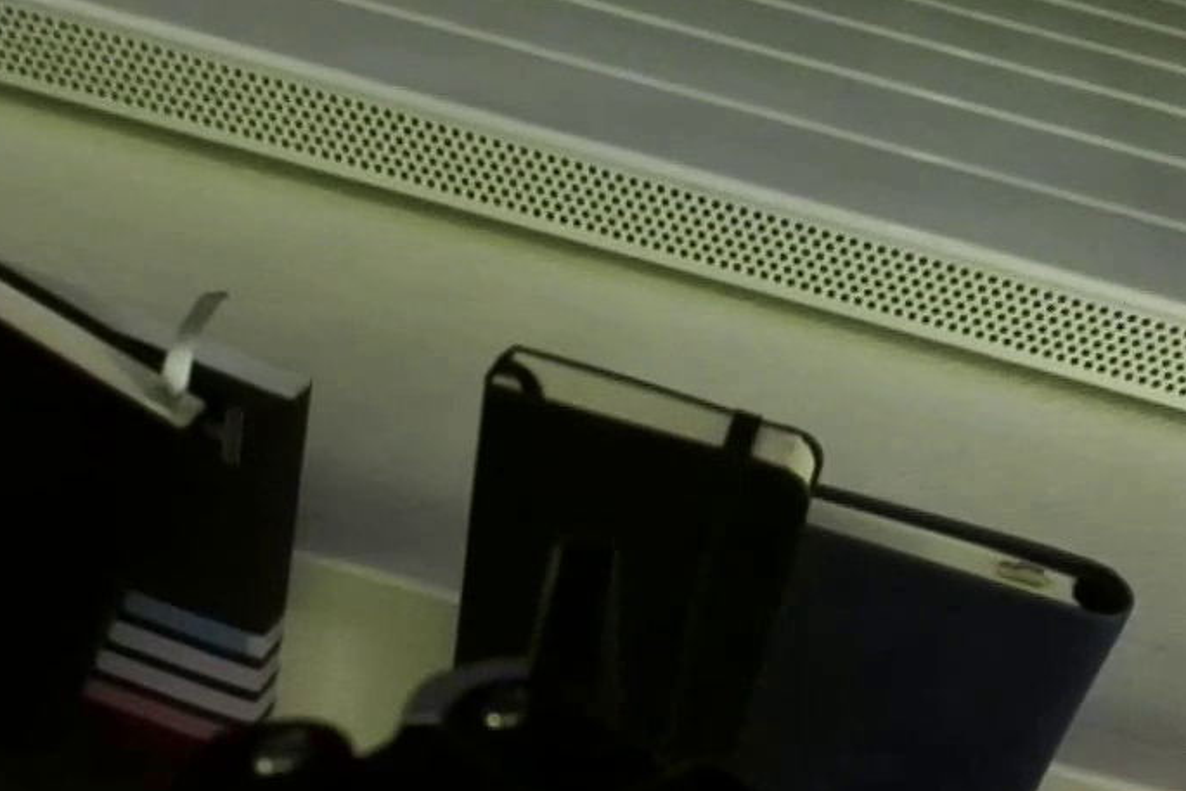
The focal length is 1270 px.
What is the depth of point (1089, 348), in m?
0.46
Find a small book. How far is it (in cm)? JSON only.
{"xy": [944, 632], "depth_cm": 27.6}
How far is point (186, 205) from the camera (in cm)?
45.9
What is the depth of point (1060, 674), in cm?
27.6
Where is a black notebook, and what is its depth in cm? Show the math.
Pixel: (629, 468)
Opposite edges: (472, 513), (777, 603)
Size in the image = √((777 - 472)² + (603 - 513)²) = 318 px
True size ≈ 6.6 cm
Depth = focal length × true size / size in the image = 1270 × 6.6 / 318 = 26.4 cm
